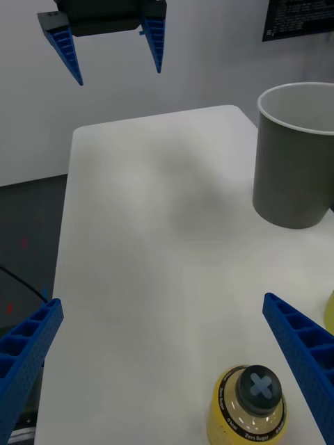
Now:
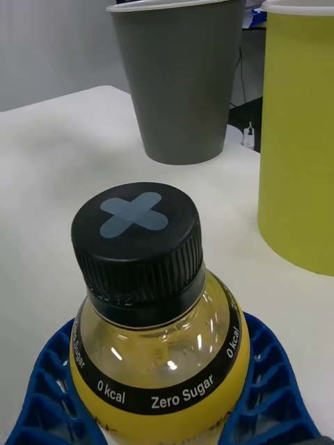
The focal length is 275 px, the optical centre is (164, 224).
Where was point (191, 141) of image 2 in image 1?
[294, 214]
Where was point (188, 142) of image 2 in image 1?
[291, 214]
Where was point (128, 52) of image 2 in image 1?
[264, 141]
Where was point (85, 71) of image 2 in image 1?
[216, 66]
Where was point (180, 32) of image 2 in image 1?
[312, 148]
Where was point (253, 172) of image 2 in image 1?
out of view
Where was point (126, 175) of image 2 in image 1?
[232, 222]
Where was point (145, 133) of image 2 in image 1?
[257, 192]
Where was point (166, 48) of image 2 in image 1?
[296, 153]
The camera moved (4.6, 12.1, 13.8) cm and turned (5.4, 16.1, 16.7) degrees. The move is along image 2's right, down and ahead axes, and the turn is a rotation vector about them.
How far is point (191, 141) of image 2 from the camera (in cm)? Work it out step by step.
Same point in image 1: (294, 214)
Lens distortion: small
Corrected for the turn = (294, 214) rotated by (-5.4, -16.1, -16.7) degrees = (205, 216)
Parallax in y = 216 − 141 = 75 px
Pixels from centre = 216 − 224 = -8 px
Depth = (focal length × move down − pixels from centre × move ahead) ÷ parallax = (275 × 12.1 − (-8) × 13.8) ÷ 75 = (3327.5 − (-110.4)) ÷ 75 = 3437.9 ÷ 75 = 45.8 cm
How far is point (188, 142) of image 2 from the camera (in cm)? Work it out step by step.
Same point in image 1: (291, 214)
Lens distortion: small
Corrected for the turn = (291, 214) rotated by (-5.4, -16.1, -16.7) degrees = (203, 217)
Parallax in y = 217 − 142 = 75 px
Pixels from centre = 217 − 224 = -7 px
Depth = (focal length × move down − pixels from centre × move ahead) ÷ parallax = (275 × 12.1 − (-7) × 13.8) ÷ 75 = (3327.5 − (-96.6)) ÷ 75 = 3424.1 ÷ 75 = 45.7 cm
